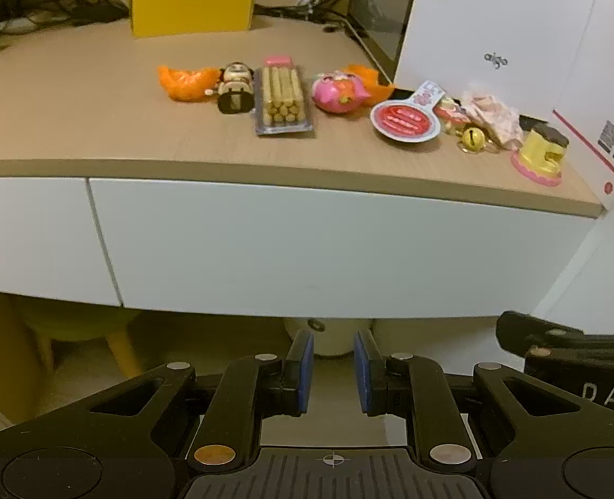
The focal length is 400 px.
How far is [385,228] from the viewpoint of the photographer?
301 mm

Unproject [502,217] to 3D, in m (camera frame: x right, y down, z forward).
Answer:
(0.158, -0.026, 0.297)

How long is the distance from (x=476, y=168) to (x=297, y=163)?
0.146 meters

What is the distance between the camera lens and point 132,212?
0.913ft

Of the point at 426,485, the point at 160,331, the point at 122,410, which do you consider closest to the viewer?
the point at 426,485

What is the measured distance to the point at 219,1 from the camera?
0.471 meters

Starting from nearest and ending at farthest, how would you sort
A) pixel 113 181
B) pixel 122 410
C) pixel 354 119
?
pixel 122 410 → pixel 113 181 → pixel 354 119

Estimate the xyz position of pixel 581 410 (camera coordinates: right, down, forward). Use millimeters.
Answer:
(55, 33, 63)

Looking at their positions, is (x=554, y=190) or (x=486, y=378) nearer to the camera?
(x=486, y=378)

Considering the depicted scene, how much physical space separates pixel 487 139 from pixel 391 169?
0.417 ft

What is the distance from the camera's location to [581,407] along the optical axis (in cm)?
6.3

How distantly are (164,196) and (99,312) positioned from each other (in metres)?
0.512

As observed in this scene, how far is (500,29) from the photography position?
300 millimetres

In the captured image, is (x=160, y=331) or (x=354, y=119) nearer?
(x=354, y=119)

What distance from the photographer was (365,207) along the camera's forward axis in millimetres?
287

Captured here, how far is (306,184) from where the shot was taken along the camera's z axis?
275mm

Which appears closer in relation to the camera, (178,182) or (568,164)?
(178,182)

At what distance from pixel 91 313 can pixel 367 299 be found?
0.553 m

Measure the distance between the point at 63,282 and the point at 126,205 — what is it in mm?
128

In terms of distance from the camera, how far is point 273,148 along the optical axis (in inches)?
10.98

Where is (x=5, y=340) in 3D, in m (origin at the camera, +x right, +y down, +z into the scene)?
(-0.638, 0.191, 0.643)

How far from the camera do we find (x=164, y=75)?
303mm

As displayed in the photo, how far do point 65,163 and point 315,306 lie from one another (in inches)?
9.57
